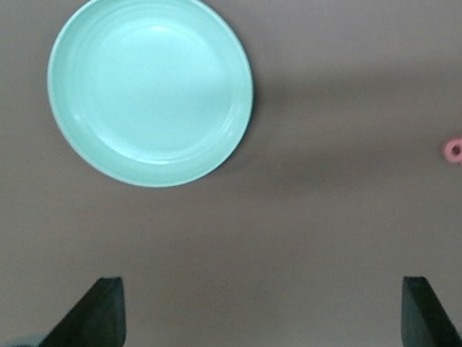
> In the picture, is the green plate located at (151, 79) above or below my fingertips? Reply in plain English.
The green plate located at (151, 79) appears above the fingertips in the picture.
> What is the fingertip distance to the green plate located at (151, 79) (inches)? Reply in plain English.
From the end effector fingertips to the green plate located at (151, 79) it is 14 inches.
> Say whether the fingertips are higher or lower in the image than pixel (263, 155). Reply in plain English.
In the image, the fingertips appear lower than pixel (263, 155).
